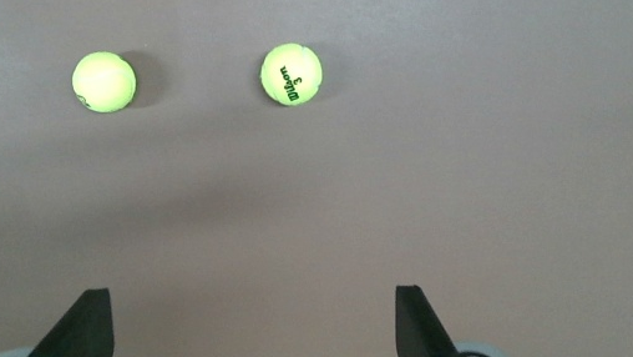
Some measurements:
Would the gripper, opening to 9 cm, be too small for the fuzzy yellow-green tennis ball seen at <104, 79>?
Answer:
no
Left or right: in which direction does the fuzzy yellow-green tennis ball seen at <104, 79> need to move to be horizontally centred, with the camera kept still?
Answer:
right
